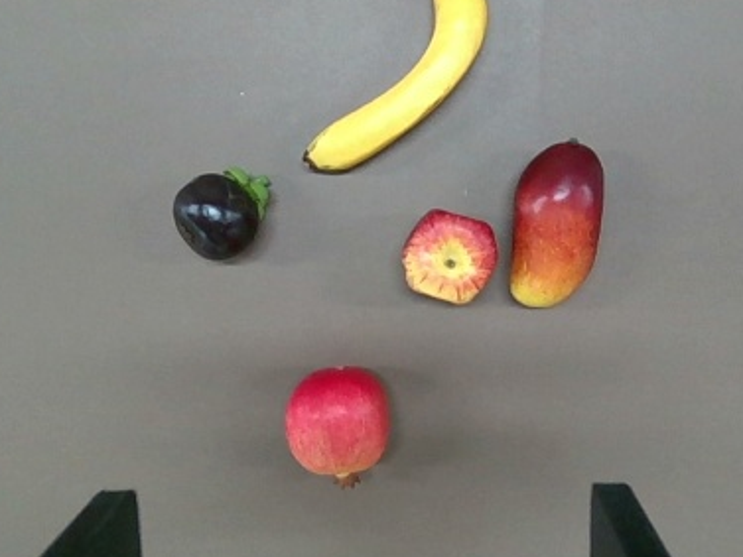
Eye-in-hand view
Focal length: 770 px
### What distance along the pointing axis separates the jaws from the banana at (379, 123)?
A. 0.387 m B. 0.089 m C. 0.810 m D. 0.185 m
A.

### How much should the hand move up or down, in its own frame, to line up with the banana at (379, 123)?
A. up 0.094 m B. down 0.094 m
A.

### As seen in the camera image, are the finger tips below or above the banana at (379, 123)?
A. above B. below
B.

